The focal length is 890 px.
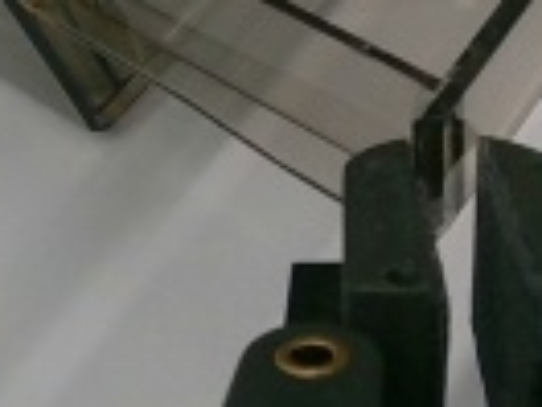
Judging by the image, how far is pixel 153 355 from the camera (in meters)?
0.156

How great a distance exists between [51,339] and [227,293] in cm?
3.2

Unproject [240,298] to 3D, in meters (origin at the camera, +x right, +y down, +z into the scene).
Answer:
(-0.005, 0.016, 0.158)

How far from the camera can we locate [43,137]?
0.181 meters

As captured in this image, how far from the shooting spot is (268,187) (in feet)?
0.549

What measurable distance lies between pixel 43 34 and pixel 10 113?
0.134ft

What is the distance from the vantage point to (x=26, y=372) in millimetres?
159

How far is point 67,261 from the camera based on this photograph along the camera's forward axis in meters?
0.168

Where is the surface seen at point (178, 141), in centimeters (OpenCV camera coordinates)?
(-1.7, -1.2, 17.6)

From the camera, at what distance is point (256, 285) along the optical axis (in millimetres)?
159

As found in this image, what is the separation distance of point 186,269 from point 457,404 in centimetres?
5.4

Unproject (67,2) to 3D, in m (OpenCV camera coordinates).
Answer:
(-0.031, -0.031, 0.141)

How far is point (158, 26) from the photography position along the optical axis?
124 mm

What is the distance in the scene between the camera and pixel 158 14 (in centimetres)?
11.9

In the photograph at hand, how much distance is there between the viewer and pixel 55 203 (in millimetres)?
174
